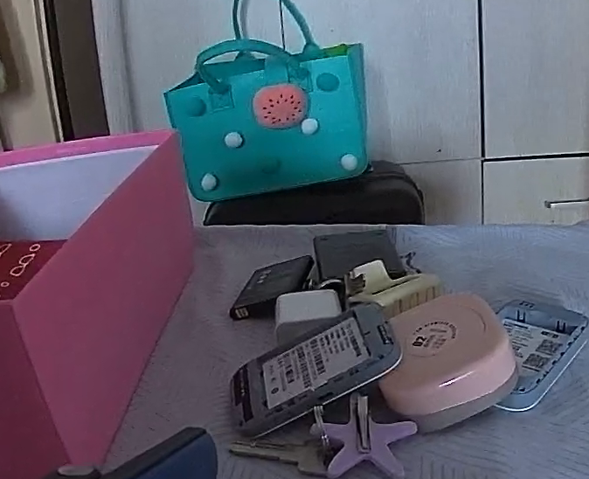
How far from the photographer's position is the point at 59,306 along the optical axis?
29.4cm

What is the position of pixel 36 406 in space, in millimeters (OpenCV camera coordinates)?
(-122, 74, 279)

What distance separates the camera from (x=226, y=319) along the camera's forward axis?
44.7cm

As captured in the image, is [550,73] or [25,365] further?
[550,73]

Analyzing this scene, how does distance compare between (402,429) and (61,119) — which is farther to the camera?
(61,119)

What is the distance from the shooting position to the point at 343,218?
1.048 m

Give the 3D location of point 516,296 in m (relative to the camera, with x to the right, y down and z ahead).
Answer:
(0.153, 0.039, 0.430)

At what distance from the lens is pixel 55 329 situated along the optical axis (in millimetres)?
289

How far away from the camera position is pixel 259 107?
98.5cm

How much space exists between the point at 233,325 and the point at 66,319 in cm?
15.7

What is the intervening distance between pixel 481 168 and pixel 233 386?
38.50 inches

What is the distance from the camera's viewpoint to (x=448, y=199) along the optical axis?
49.46 inches

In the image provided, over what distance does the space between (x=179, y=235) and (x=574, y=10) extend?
957 millimetres

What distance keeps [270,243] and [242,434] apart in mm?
244

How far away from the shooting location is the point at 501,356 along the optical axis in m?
0.310

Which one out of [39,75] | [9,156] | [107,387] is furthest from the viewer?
[39,75]

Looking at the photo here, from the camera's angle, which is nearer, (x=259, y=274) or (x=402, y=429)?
(x=402, y=429)

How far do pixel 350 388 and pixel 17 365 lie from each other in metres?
0.163

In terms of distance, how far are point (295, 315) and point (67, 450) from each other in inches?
6.67

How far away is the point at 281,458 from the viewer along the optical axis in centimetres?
30.5

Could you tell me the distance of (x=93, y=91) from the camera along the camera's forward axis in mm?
1402

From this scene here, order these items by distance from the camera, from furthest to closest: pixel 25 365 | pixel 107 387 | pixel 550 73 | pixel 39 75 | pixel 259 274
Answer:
pixel 39 75, pixel 550 73, pixel 259 274, pixel 107 387, pixel 25 365

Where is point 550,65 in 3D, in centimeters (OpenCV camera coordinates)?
(47.2, -33.9, 113.7)
